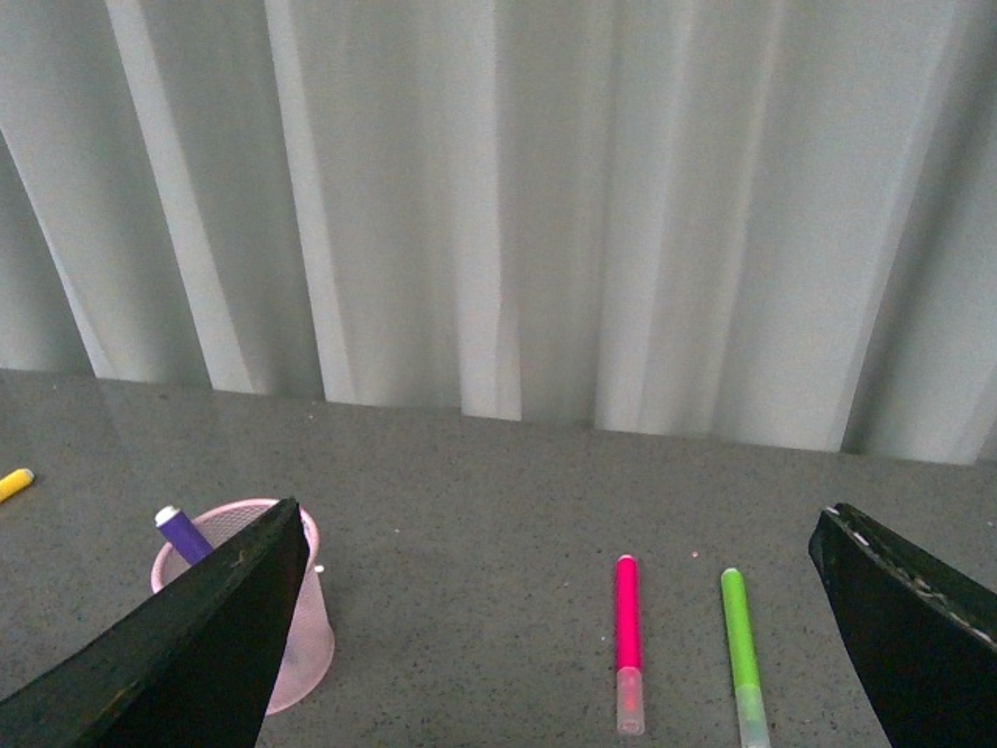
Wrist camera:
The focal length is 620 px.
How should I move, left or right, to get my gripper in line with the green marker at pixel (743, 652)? right
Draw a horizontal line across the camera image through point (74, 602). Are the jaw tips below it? no
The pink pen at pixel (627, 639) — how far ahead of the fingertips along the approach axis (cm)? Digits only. 18.9
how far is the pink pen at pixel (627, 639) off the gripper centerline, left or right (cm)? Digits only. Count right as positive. +7.5
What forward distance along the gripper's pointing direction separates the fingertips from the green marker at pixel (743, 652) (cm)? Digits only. 17.7
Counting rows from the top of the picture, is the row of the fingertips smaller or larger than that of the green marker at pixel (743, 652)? smaller
